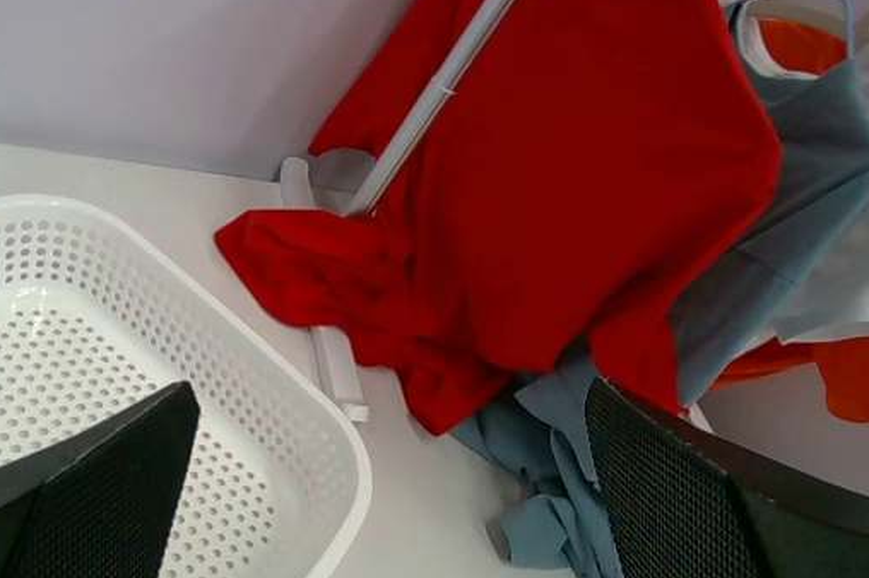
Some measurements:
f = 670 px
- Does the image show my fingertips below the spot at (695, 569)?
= No.
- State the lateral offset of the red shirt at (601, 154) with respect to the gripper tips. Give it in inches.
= 6.1 to the right
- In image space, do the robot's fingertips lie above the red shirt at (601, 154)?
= No.
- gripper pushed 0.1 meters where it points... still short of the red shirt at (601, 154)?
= Yes.
